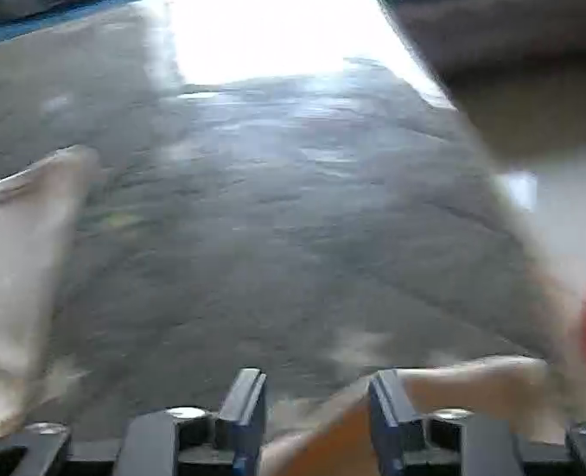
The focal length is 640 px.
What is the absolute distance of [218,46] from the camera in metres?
0.488

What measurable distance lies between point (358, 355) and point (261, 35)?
318 mm

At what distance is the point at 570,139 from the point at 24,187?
135.0 cm

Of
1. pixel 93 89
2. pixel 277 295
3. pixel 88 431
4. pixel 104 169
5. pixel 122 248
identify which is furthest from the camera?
pixel 93 89

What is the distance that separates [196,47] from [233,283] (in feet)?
0.880

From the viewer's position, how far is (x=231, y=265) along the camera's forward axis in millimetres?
304

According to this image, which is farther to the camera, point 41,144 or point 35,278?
point 41,144

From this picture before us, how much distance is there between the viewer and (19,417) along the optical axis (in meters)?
0.253

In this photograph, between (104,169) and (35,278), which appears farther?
(104,169)

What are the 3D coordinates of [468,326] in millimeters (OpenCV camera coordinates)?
(71, 36, 253)

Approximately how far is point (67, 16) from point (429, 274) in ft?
4.932

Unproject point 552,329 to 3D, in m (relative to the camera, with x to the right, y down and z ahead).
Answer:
(0.106, 0.038, 0.245)

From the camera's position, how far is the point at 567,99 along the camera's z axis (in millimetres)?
1540

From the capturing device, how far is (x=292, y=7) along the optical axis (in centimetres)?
52.0

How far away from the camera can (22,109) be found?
0.474 meters

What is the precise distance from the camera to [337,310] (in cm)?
27.3

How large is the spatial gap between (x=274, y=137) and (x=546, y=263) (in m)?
0.177

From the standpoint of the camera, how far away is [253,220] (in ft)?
1.070

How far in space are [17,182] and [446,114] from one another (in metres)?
0.274

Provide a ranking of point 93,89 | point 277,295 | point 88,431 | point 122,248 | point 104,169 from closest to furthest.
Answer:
point 88,431, point 277,295, point 122,248, point 104,169, point 93,89

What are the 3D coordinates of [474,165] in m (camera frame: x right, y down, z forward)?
(0.096, -0.038, 0.329)

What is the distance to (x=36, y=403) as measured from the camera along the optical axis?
260 mm

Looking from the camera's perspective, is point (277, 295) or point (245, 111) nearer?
point (277, 295)
